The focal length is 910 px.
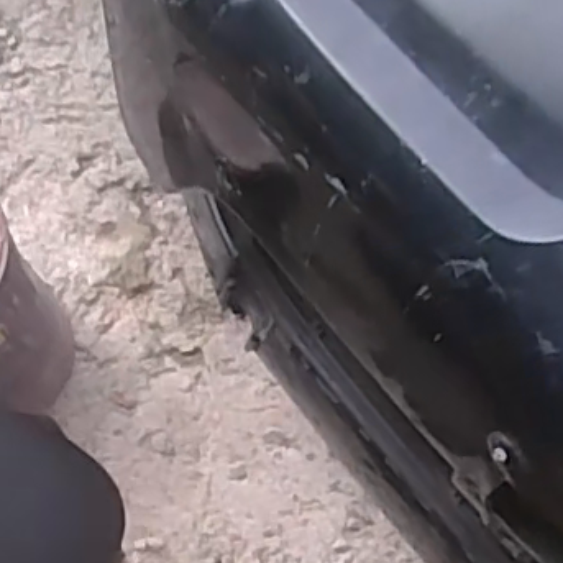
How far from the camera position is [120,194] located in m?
0.946

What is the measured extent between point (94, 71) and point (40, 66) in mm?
63

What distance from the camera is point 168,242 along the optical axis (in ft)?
3.016

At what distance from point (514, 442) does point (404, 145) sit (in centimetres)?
13.2

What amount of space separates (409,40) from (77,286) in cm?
56.3

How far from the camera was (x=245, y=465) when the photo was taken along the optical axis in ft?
2.669

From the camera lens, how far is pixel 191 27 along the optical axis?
47.5 cm

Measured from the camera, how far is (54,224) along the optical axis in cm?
93.3

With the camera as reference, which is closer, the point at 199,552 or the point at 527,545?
the point at 527,545

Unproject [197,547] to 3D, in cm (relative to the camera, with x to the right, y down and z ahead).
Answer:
(-7.4, 23.4, 78.2)

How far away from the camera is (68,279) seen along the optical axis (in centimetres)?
89.5

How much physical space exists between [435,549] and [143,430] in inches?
12.80

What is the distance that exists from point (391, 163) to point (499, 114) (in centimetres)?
4.8

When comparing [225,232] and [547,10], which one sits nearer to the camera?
[547,10]

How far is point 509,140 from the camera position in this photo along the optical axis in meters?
0.378

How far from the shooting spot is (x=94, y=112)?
99.3cm

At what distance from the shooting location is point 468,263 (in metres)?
0.371

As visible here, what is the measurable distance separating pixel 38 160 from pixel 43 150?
0.051 feet

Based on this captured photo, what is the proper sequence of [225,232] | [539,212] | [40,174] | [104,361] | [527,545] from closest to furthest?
1. [539,212]
2. [527,545]
3. [225,232]
4. [104,361]
5. [40,174]

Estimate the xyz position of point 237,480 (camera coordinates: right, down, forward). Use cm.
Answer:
(-4.0, 17.9, 80.8)

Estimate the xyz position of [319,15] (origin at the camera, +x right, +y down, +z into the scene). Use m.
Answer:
(0.016, -0.116, 0.409)

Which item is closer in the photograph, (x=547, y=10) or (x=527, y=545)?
(x=547, y=10)

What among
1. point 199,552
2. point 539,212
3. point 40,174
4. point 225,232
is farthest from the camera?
point 40,174
